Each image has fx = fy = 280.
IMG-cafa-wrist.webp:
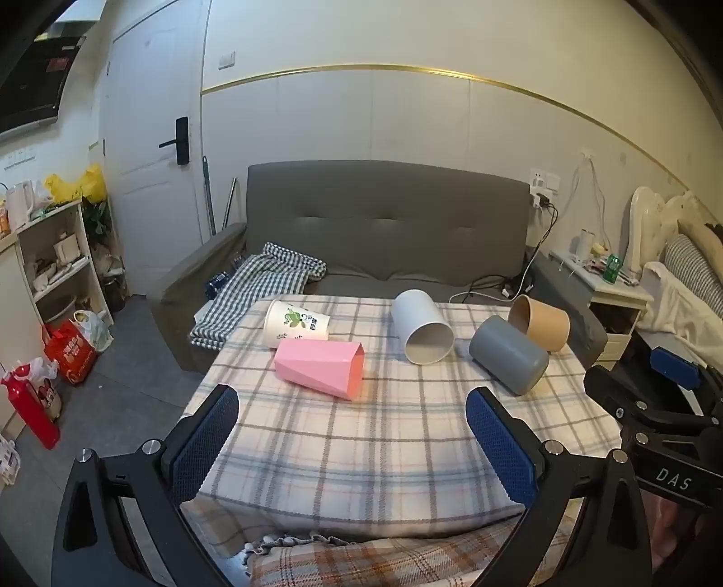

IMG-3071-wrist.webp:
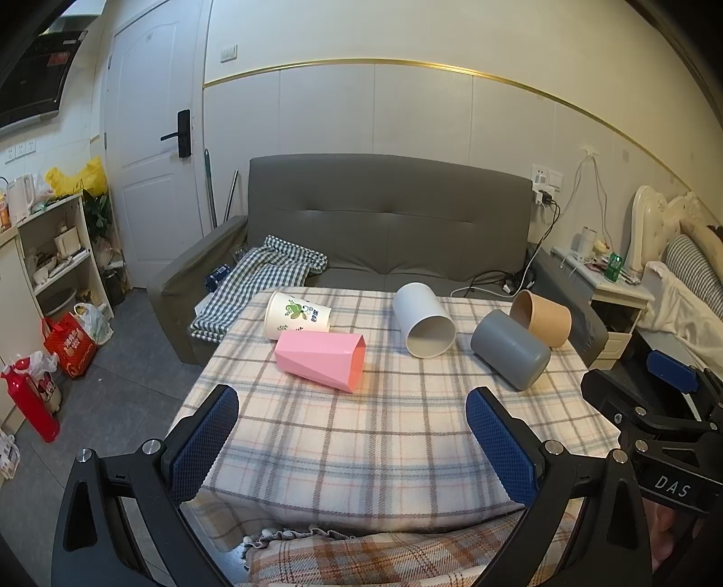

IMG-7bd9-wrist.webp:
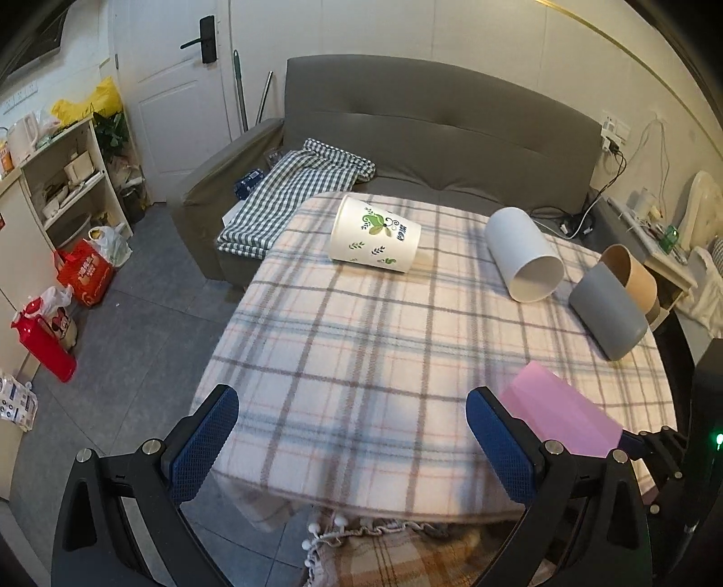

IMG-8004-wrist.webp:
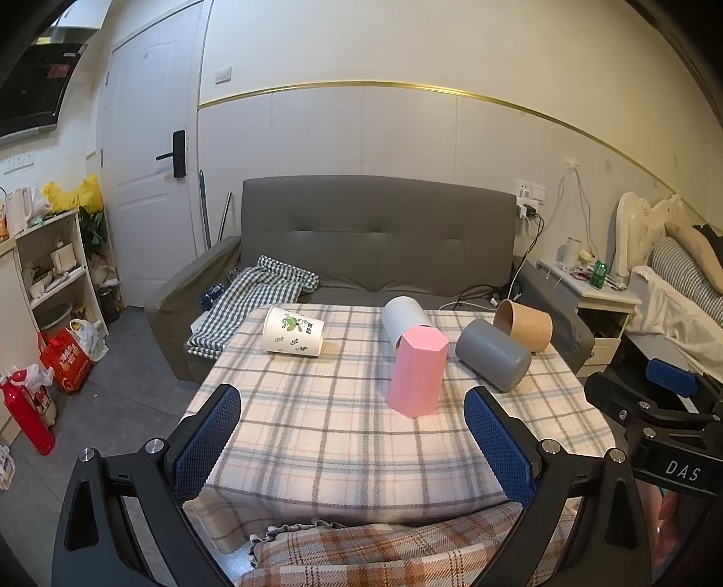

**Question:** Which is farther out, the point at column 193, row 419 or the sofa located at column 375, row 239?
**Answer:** sofa located at column 375, row 239

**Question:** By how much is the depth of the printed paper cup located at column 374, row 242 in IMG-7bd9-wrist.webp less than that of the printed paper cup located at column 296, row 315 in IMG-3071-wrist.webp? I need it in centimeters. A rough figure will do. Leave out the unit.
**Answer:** 10

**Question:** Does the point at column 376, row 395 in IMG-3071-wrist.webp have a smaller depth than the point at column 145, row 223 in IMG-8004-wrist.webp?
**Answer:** Yes

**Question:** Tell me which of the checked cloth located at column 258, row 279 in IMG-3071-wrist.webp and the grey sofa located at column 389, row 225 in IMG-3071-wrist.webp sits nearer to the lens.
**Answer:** checked cloth

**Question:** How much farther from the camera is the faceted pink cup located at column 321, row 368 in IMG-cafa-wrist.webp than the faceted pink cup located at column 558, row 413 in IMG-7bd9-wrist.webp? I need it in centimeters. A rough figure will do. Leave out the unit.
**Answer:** 17

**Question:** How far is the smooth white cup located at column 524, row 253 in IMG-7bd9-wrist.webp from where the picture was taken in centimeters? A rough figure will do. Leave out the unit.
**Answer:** 24

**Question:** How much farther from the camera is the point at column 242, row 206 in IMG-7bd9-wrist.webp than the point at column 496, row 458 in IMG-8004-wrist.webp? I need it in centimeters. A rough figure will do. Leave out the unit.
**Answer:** 61

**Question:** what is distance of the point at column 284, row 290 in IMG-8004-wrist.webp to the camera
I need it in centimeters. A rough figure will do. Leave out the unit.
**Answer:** 94

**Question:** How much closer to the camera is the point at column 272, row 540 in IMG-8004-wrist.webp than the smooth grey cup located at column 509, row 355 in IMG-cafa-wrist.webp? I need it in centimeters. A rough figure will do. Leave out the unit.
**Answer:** 11

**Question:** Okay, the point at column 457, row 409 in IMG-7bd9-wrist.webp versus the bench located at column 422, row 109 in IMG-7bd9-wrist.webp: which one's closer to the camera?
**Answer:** point at column 457, row 409 in IMG-7bd9-wrist.webp

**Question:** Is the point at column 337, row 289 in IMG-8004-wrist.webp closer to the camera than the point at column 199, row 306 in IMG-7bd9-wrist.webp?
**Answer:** No

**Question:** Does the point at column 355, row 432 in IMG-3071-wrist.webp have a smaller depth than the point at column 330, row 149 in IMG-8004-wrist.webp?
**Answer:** Yes

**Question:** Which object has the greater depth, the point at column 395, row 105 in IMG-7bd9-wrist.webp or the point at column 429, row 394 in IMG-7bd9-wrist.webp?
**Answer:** point at column 395, row 105 in IMG-7bd9-wrist.webp

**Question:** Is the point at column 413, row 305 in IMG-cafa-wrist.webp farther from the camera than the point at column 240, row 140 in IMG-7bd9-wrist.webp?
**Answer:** No

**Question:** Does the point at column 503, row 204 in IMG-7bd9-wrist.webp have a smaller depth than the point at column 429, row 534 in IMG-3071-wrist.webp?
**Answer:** No

